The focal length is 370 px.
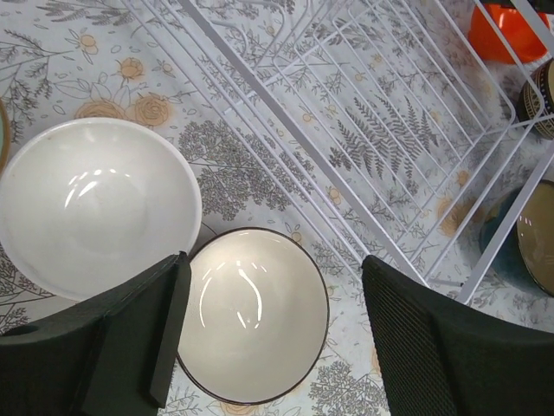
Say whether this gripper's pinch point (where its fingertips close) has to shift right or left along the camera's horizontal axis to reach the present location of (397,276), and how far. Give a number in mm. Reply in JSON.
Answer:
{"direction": "right", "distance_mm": 38}

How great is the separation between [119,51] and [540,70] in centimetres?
48.2

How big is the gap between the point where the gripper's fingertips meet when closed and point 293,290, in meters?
0.159

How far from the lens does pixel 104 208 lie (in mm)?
276

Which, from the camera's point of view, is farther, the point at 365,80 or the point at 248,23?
the point at 365,80

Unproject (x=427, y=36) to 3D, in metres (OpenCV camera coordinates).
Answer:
(0.188, -0.214, 0.463)

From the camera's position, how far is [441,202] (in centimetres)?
41.8

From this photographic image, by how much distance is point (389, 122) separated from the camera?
0.412 m

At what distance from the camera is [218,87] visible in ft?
1.111

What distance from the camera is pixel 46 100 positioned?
0.282 meters

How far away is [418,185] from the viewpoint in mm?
410

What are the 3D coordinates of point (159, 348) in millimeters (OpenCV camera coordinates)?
(-36, 43, 113)

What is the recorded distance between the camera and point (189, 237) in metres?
0.248

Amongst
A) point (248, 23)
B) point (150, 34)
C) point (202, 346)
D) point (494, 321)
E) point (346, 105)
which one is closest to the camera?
point (494, 321)

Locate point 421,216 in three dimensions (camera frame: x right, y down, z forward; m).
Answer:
(0.156, 0.009, 0.402)

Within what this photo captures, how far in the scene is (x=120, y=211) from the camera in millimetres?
280

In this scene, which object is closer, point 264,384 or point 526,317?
point 264,384

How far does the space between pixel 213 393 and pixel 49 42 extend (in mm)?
287

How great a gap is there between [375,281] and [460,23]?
0.506 meters

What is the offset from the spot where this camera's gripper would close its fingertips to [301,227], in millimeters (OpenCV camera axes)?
(24, -2, 195)

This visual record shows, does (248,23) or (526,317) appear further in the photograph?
(526,317)

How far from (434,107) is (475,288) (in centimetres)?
25.7

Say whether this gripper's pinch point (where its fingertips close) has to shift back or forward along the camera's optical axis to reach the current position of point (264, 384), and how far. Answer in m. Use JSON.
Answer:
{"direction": "forward", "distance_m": 0.106}

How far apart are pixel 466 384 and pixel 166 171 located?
0.777ft

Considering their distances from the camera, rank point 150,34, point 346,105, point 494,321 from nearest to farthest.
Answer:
point 494,321 < point 150,34 < point 346,105

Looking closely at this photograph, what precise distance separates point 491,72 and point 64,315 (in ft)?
1.897

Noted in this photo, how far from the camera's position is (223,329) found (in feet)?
0.971
